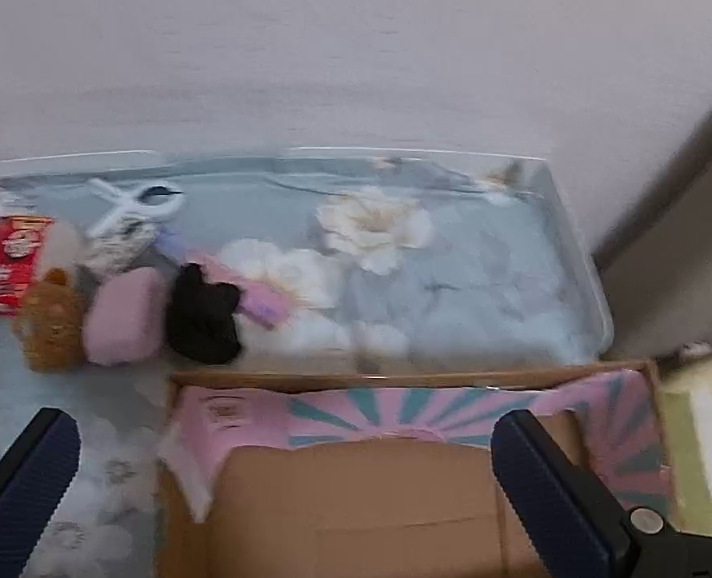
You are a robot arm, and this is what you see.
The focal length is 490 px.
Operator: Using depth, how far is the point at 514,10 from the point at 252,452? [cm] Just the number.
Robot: 36.5
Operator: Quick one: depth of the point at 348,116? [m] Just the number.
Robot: 0.387
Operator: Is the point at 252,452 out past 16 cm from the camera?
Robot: yes
